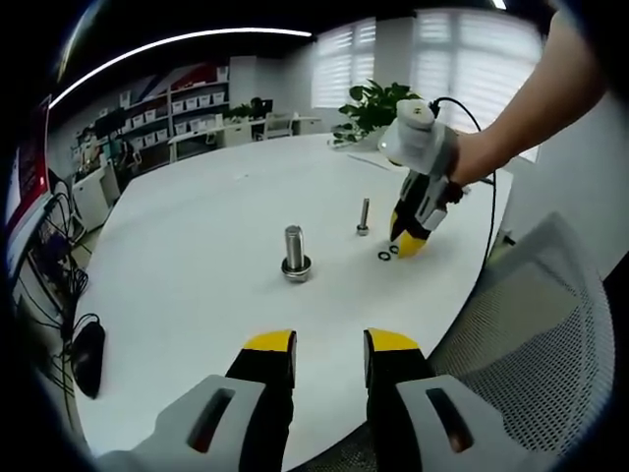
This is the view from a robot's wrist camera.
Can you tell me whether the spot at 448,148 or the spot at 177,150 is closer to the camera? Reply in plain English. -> For the spot at 448,148 versus the spot at 177,150, closer to the camera is the spot at 448,148.
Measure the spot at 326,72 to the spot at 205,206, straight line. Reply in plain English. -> The spot at 205,206 lies at a distance from the spot at 326,72 of about 163.6 inches.
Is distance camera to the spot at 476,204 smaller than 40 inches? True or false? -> True.
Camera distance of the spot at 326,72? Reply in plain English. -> The spot at 326,72 is at a depth of 121.5 inches.
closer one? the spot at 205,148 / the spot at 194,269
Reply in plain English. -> Of the spot at 194,269 and the spot at 205,148, the one nearer the lens is the spot at 194,269.
